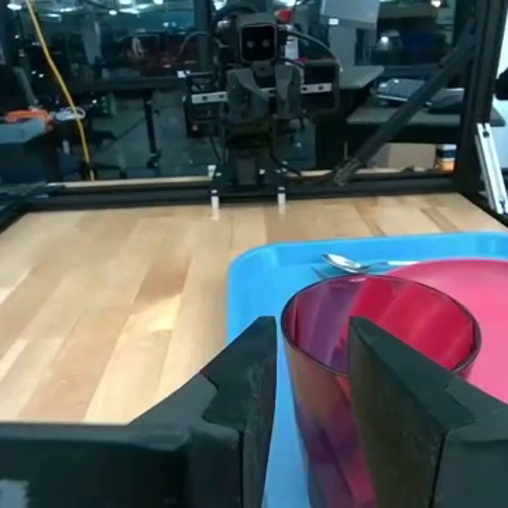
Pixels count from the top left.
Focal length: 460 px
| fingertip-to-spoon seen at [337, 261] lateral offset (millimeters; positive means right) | 67 |
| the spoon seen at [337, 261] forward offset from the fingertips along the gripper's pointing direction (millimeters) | 388 |
